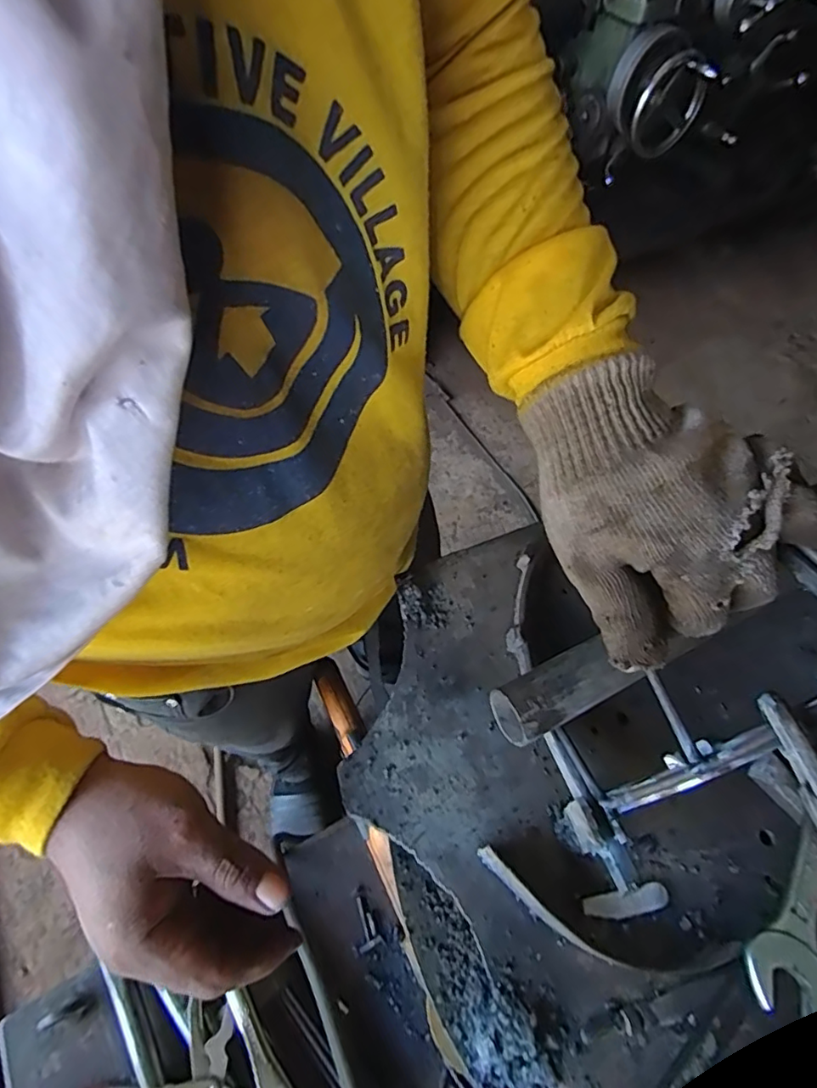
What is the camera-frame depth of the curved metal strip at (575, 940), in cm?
28.0
